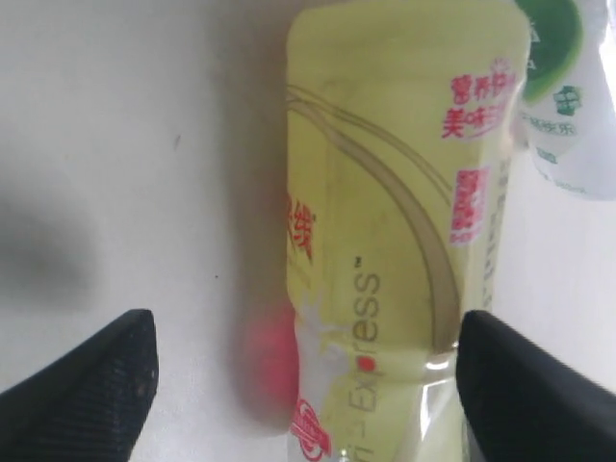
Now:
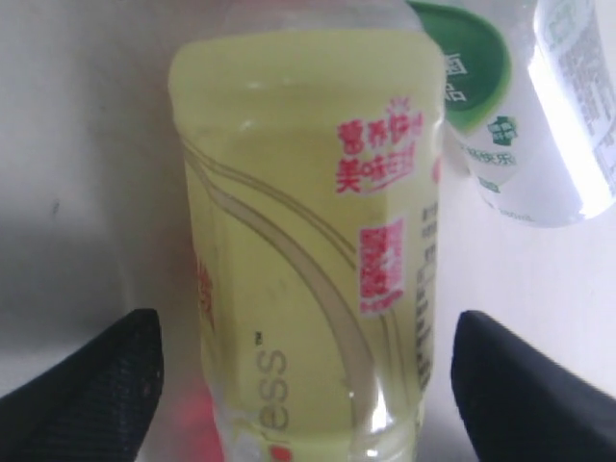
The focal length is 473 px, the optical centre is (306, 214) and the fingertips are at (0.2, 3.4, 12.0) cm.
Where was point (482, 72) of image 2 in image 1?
[554, 42]
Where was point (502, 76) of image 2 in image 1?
[573, 47]
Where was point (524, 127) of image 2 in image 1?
[588, 98]
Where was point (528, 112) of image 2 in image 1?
[594, 84]
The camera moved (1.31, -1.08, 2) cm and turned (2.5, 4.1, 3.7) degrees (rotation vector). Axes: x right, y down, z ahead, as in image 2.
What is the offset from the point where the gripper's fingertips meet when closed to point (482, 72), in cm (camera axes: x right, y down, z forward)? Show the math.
In image 1: (554, 42)
Lens distortion: small, but the parallax is too slight for a reliable depth
Depth by eye ≈ 15.3 cm
Right of the camera = (x - centre x) · depth / focal length = (482 - 306) · 15.3 / 473 = 5.7 cm
Down from the camera = (y - centre y) · depth / focal length = (72 - 214) · 15.3 / 473 = -4.6 cm
Offset = (right, down, depth) - fingertips = (5.7, -4.6, 15.3) - (0.2, 3.4, 12.0) = (5.5, -8.0, 3.3) cm
Is that point where the fingertips would close? no
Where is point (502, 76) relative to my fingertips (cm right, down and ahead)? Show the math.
In image 1: (573, 47)
Lens distortion: small, but the parallax is too slight for a reliable depth
Depth by eye ≈ 15.1 cm
Right of the camera = (x - centre x) · depth / focal length = (502 - 306) · 15.1 / 473 = 6.3 cm
Down from the camera = (y - centre y) · depth / focal length = (76 - 214) · 15.1 / 473 = -4.4 cm
Offset = (right, down, depth) - fingertips = (6.3, -4.4, 15.1) - (0.2, 3.4, 12.0) = (6.1, -7.8, 3.1) cm
Is that point where the fingertips would close? no
